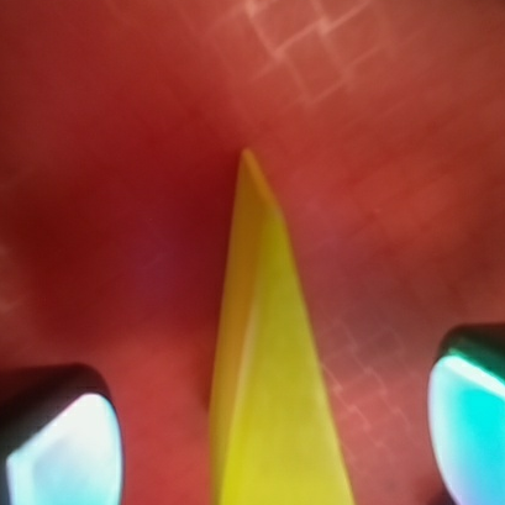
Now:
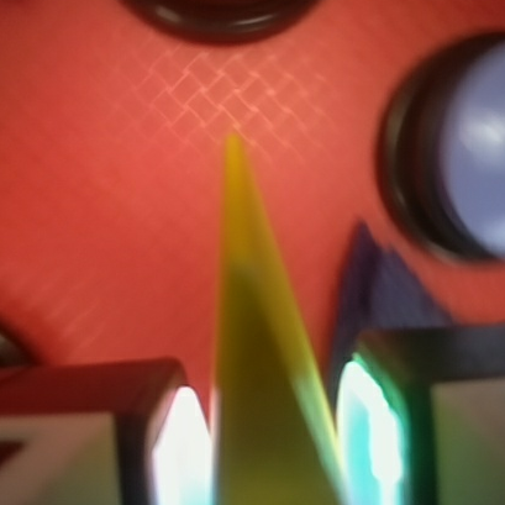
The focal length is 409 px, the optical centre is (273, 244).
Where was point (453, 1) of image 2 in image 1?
out of view
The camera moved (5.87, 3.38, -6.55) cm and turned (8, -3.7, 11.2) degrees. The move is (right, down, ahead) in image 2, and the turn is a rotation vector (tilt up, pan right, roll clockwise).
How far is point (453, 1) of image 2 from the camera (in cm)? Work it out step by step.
In image 1: out of view, so can't triangulate
Estimated depth ≈ 14.1 cm
